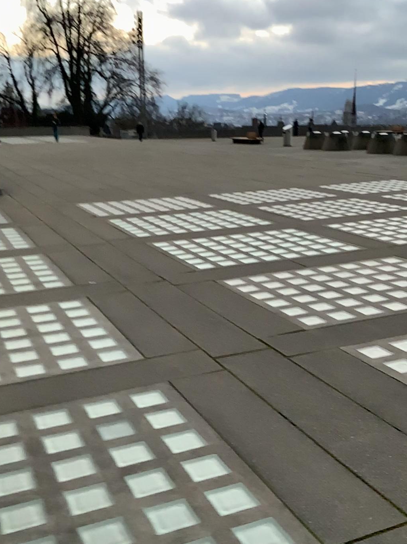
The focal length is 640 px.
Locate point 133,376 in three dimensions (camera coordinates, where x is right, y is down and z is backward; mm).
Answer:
(-431, 650, -3946)

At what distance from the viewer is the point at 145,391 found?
3.73m

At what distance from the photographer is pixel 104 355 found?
4.29 m

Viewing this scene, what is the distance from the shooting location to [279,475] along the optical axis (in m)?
2.81

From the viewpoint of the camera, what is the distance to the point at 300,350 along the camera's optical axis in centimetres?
432

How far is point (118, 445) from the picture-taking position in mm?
3122

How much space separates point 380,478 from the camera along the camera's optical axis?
2.76 m

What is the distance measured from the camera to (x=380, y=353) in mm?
4216

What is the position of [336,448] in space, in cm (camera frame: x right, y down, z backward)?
(63, 84, -302)

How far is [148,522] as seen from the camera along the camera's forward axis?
254cm

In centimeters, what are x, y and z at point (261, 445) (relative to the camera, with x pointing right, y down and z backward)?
(28, 84, -308)

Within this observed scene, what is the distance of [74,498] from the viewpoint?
2684 mm
